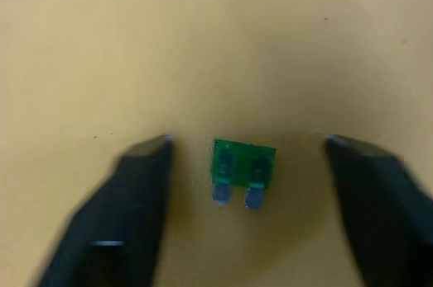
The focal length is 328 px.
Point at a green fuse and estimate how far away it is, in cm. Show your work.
Pixel: (241, 169)
Endpoints: (211, 169), (271, 178)
Span in pixels = √((271 - 211)² + (178 - 169)²) = 61 px
Real span ≈ 1.8 cm
Depth = focal length · real span / span in pixels = 328 · 1.8 / 61 = 9.7 cm
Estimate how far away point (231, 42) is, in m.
0.116
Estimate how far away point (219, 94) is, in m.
0.110
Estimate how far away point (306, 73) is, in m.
0.114
